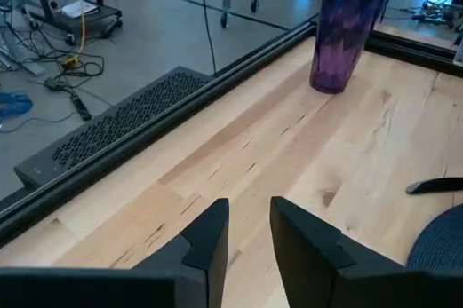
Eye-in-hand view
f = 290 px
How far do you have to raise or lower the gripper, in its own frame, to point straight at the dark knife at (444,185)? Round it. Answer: 9 centimetres down
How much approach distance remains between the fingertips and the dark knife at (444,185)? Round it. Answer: Around 22 centimetres
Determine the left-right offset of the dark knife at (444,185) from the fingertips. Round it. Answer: 26 centimetres right
